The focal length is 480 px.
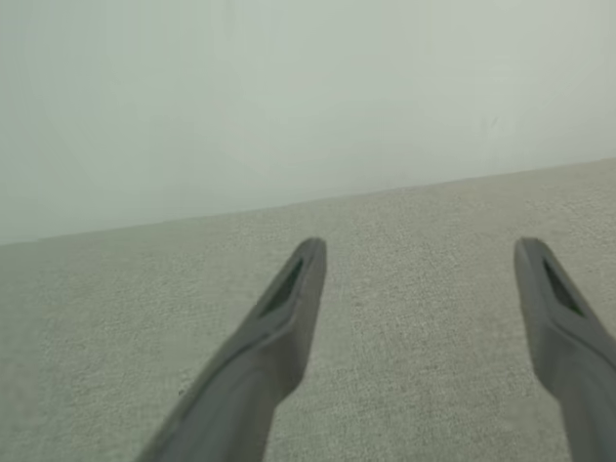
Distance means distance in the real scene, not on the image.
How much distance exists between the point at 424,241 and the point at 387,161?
0.834ft

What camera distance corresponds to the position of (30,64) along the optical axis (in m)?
0.472

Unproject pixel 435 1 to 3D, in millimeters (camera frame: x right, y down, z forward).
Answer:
(127, -235, 459)

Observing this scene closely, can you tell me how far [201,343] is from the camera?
0.816ft

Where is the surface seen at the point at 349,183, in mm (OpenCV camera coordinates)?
(46, -55, 547)

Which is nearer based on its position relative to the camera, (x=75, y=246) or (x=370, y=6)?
(x=75, y=246)

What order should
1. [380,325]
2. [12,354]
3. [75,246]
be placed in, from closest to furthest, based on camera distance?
[380,325] → [12,354] → [75,246]

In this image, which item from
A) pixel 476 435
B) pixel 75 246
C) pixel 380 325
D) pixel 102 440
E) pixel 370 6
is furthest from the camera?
pixel 370 6

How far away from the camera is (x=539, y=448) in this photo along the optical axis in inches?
6.66

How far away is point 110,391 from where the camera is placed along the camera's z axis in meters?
0.232

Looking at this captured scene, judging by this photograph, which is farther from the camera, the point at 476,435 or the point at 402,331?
the point at 402,331

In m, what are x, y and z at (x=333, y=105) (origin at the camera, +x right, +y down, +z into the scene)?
(0.026, -0.134, 0.503)

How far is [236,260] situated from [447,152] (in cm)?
32.2

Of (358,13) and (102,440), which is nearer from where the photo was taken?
(102,440)

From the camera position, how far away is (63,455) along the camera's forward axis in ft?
0.679

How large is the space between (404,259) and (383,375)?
92 mm

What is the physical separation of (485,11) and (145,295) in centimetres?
41.9

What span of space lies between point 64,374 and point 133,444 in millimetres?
63

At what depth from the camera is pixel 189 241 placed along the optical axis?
0.348 m

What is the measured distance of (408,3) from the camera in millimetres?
459

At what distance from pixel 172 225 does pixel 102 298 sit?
0.096 metres

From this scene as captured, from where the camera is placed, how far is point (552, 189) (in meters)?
0.348

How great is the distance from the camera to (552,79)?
50.3 cm
